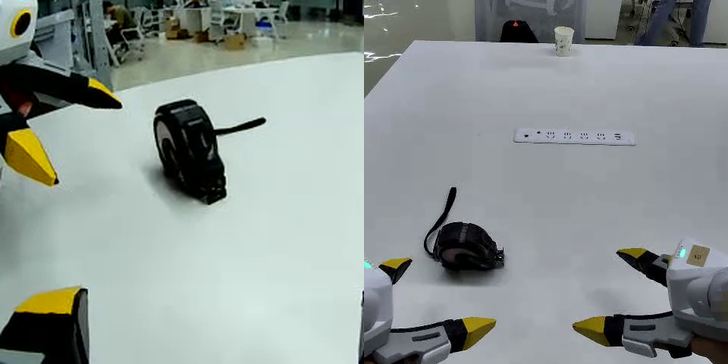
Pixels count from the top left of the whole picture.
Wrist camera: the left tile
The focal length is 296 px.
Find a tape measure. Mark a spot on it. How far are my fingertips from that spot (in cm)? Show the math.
Where the fingertips would meet: at (235, 282), depth ≈ 12.5 cm
Tape measure: at (191, 149), depth ≈ 28.5 cm
Forward = object depth - fingertip depth = 28.5 - 12.5 = 16.0 cm
Right of the fingertips ≈ -3.8 cm
Down from the fingertips ≈ -6.0 cm
Total distance = √(forward² + right² + down²) = √(16.0² + (-3.8)² + (-6.0)²) = 17.5 cm
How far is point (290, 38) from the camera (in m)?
4.550
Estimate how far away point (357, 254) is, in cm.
22.2
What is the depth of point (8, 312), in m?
0.162
